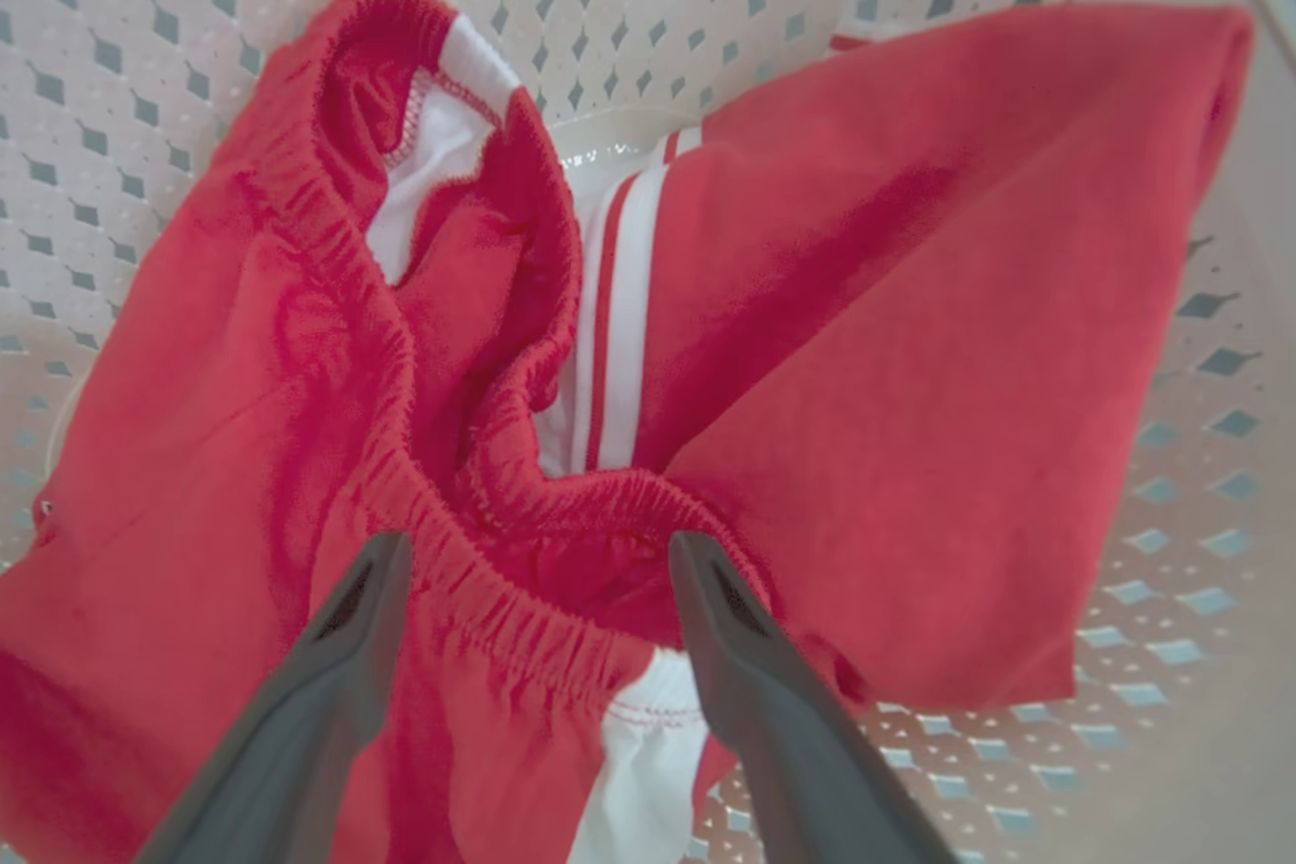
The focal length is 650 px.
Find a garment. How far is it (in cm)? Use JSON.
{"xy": [833, 383], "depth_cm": 12.5}
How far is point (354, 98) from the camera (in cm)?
15.0
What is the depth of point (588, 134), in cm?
21.2
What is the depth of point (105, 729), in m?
0.132
